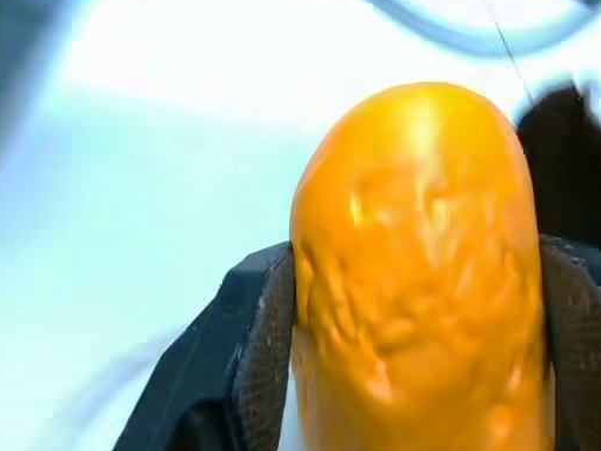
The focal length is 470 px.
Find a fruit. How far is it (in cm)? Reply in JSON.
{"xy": [421, 363], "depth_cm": 7.6}
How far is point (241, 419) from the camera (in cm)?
6.3
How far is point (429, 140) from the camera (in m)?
0.083
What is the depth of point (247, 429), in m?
0.065
